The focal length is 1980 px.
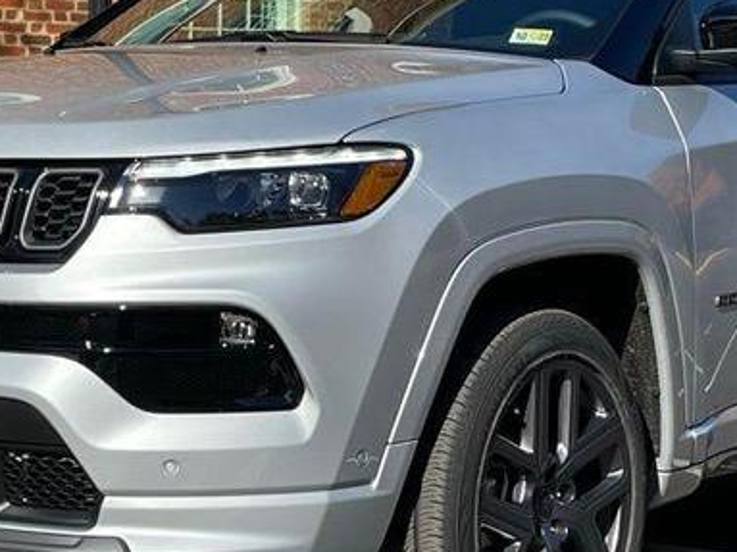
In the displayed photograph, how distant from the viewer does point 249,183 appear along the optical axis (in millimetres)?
3778

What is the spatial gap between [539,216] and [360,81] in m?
0.47

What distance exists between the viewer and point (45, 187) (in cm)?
381

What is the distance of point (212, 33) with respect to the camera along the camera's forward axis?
5.41m

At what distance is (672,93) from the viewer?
4739 millimetres

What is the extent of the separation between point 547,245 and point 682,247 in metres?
0.56

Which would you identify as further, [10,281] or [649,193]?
[649,193]

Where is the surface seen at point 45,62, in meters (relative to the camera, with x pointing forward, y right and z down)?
(4.95, -0.80, -0.53)

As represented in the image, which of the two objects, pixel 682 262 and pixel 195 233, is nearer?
pixel 195 233

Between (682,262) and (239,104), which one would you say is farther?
(682,262)

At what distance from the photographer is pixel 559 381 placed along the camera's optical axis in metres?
4.37

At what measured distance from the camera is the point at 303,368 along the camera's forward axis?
12.3 feet

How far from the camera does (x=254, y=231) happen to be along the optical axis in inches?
148

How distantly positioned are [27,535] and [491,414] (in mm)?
981

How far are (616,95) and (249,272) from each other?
125 centimetres

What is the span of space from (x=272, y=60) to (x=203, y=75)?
0.27 m

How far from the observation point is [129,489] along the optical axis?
374 centimetres

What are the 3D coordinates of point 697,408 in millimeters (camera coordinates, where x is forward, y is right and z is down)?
(4783, 801, 323)

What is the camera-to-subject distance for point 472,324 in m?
4.22

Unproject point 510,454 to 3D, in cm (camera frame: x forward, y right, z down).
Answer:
(423, 31, 38)

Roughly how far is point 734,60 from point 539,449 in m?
1.12
